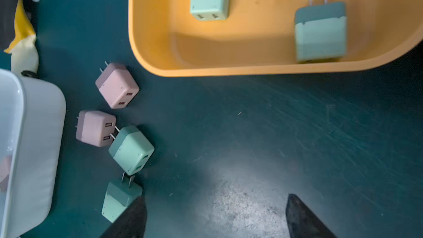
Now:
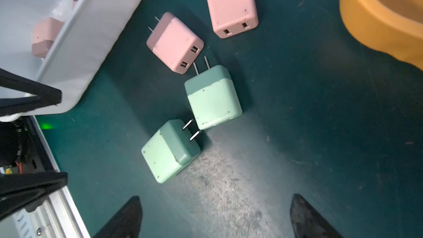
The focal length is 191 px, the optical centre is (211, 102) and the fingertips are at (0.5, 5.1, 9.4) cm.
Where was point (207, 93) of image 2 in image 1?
[123, 149]
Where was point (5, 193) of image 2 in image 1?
out of view
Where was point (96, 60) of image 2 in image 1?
[50, 168]
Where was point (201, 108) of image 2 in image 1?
[124, 161]
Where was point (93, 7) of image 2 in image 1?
[28, 135]
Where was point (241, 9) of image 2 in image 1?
[119, 88]
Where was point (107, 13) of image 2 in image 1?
[42, 132]
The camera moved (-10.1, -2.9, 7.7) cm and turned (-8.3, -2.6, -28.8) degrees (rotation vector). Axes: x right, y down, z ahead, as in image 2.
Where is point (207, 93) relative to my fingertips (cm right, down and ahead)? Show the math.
In image 1: (123, 149)
Lens distortion: small
With the camera's turn undone = (123, 149) rotated by (8.3, 2.6, 28.8) degrees = (129, 77)
Disparity in x = 129 − 207 = -78 px
Pixels from centre = 129 − 211 = -82 px
Depth = (focal length × move right − pixels from centre × move ahead) / disparity = (191 × (-10.1) − (-82) × 7.7) / (-78) = (-1929.1 − (-631.4)) / (-78) = -1297.7 / (-78) = 16.6 cm
Right of the camera = (x − centre x) × depth / focal length = (207 − 211) × 16.6 / 191 = -0.3 cm
Down from the camera = (y − centre y) × depth / focal length = (93 − 102) × 16.6 / 191 = -0.8 cm
From the fingertips = (right, down, depth) − fingertips = (-0.3, -0.8, 16.6) − (0.5, 5.1, 9.4) = (-0.8, -5.9, 7.2) cm
Between the fingers? no
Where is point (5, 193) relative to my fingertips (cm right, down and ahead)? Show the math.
In image 1: out of view, so can't triangulate
Depth by eye ≈ 10.7 cm
Right of the camera ≈ -11.6 cm
Down from the camera ≈ 4.7 cm
From the fingertips = (right, down, depth) − fingertips = (-11.6, 4.7, 10.7) − (0.5, 5.1, 9.4) = (-12.1, -0.4, 1.3) cm
Between the fingers? no
